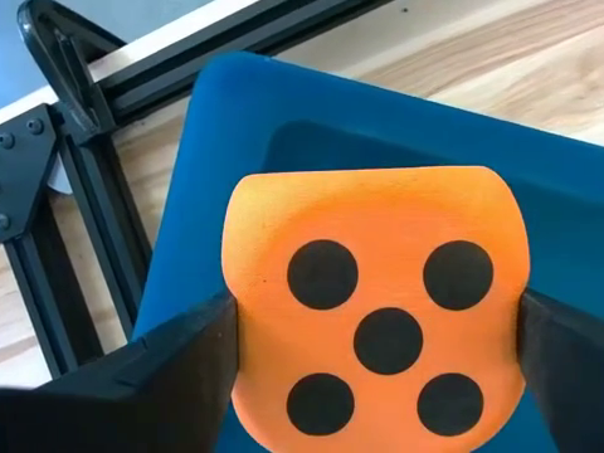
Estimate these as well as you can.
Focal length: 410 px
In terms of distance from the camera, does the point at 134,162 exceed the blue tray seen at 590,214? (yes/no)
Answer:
yes
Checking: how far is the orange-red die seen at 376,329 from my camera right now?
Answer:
~0.093 m
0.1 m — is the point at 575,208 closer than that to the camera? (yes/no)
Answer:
no
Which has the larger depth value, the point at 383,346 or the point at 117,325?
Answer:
the point at 117,325
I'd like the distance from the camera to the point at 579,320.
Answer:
~0.078 m
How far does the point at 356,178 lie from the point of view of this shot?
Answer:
~0.093 m
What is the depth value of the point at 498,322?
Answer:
~0.091 m
